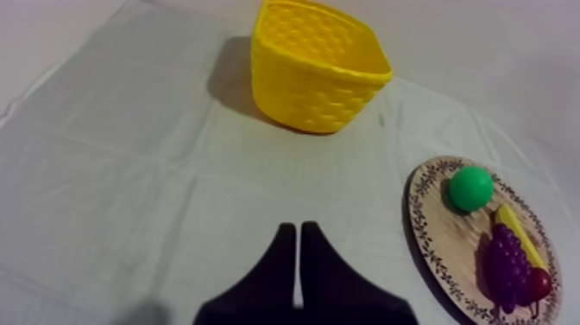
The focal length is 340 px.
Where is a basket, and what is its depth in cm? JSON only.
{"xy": [317, 67], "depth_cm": 36.9}
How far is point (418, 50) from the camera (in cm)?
64.6
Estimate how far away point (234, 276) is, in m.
0.289
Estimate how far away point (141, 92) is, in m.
0.420
